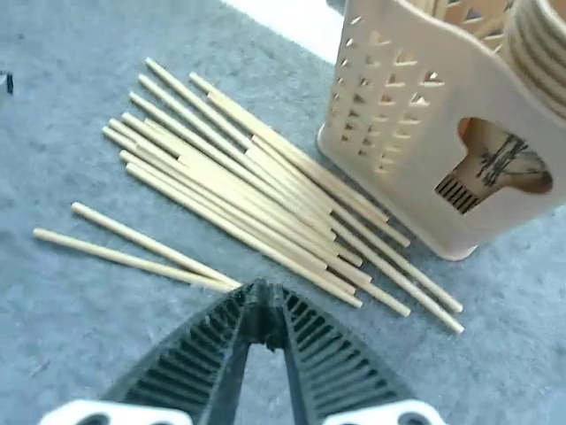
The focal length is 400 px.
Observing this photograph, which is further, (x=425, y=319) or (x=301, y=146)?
(x=301, y=146)

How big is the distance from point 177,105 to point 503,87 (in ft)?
0.753

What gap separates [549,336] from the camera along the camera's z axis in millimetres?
269

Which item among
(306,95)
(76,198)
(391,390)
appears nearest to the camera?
(391,390)

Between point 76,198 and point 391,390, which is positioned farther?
point 76,198

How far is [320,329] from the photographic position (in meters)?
0.103

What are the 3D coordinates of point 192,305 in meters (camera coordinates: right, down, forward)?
(-0.065, 0.059, 0.257)

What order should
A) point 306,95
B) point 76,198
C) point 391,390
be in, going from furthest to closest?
point 306,95, point 76,198, point 391,390

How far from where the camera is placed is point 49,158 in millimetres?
286

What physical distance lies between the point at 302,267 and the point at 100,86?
212mm

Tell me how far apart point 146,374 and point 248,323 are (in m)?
0.034

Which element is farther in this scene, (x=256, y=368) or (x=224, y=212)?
(x=224, y=212)

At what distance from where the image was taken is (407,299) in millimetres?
271

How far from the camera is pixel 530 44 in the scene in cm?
14.0

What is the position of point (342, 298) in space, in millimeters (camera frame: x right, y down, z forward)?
(33, 57, 265)

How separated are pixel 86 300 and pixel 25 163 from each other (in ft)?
0.368

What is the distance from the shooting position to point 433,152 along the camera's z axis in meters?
0.214

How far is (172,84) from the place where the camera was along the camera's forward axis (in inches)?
12.29

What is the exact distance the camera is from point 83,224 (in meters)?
0.271

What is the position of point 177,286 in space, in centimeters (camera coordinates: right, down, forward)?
(-7.6, 4.8, 26.0)

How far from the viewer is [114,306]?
0.828ft

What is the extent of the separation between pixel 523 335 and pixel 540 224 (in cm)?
8.5

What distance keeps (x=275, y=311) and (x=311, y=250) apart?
0.509 feet
